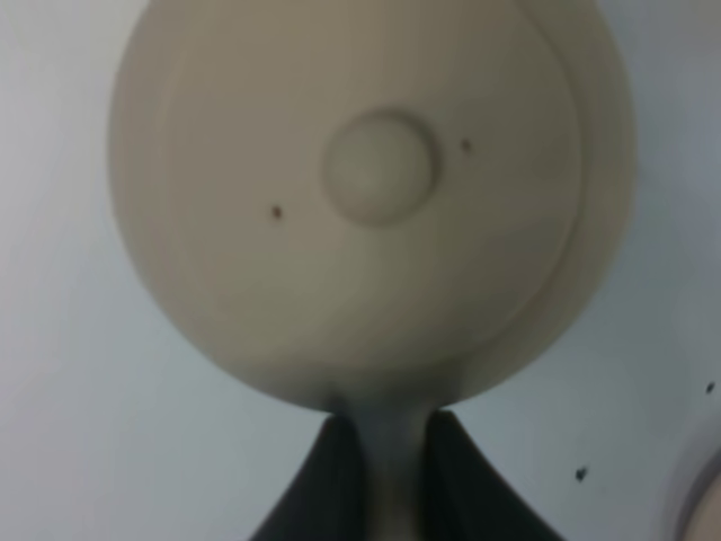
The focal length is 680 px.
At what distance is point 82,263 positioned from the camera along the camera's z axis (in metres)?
0.204

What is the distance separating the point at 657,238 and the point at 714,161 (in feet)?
0.107

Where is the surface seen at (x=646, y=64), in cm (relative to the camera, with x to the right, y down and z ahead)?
(9.4, -6.8, 22.4)

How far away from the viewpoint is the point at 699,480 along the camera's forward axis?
27.6 cm

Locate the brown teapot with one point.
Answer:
(339,192)

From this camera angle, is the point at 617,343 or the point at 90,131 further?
the point at 617,343

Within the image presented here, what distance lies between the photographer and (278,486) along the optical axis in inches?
9.37

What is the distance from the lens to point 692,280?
25.0 cm

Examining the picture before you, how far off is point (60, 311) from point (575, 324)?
17.0 centimetres

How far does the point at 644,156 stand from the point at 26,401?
215 mm

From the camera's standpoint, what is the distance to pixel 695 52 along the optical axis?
227 mm

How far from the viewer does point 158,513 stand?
0.231m

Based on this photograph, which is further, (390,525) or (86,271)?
(86,271)

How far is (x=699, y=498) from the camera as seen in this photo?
0.274 meters

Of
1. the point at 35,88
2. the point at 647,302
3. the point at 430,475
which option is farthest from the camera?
the point at 647,302

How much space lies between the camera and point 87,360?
21.2 cm

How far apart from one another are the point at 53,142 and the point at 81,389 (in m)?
0.076

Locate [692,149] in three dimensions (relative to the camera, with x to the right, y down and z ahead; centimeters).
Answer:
(11.5, -4.3, 23.6)
